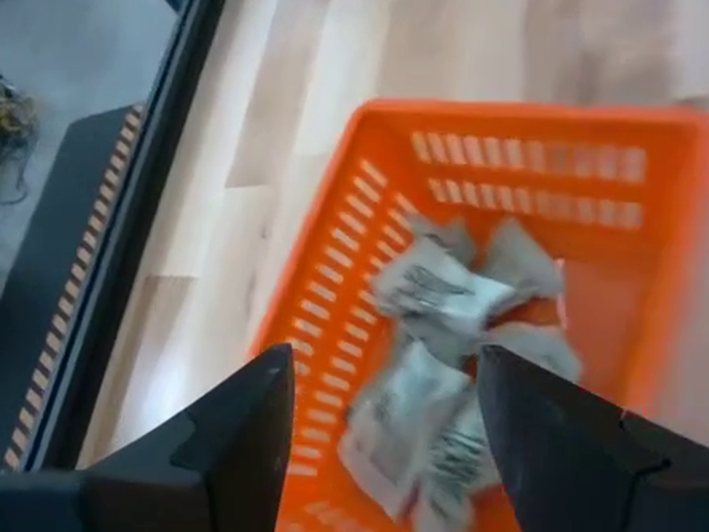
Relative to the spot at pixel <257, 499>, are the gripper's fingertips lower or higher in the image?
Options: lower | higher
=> higher
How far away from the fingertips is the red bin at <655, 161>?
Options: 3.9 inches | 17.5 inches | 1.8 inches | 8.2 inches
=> 3.9 inches
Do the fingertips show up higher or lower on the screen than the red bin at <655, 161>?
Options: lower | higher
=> lower
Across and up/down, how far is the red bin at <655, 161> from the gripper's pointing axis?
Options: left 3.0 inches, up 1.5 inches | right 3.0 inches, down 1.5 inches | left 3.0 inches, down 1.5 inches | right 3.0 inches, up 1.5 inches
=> right 3.0 inches, up 1.5 inches
